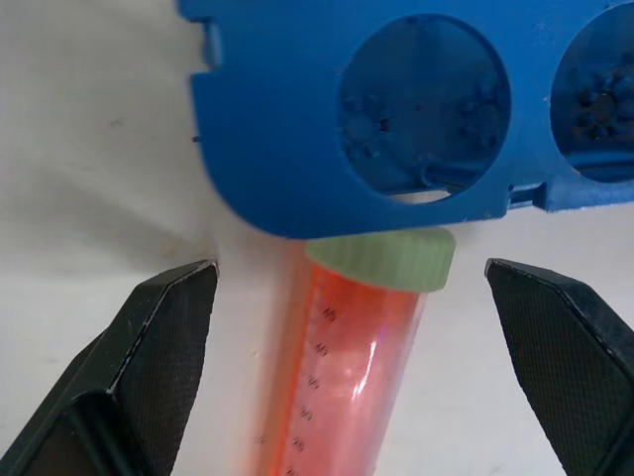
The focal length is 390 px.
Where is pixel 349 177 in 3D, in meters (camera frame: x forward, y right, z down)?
(0.072, 0.006, -0.011)

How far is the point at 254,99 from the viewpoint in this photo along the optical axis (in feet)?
0.222

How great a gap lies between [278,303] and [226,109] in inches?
2.53

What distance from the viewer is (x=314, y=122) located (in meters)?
0.069

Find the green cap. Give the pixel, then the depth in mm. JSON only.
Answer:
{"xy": [381, 258], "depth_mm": 92}

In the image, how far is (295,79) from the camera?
0.068m

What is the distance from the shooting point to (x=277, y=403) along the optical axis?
0.121 m

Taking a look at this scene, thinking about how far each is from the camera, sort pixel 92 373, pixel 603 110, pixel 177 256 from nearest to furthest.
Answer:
1. pixel 92 373
2. pixel 603 110
3. pixel 177 256

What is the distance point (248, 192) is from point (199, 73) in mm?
22

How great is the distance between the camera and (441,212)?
7.5 cm

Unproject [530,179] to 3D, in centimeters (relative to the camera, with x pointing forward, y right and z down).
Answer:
(7.4, 4.0, -1.1)

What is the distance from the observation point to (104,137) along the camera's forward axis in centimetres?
9.5

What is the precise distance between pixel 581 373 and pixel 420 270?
0.126 ft

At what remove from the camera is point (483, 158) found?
0.076 metres

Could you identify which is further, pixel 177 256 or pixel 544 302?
pixel 177 256

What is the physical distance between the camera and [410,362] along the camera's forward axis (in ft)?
0.405

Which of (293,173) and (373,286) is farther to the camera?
(373,286)

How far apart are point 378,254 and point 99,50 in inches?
3.19
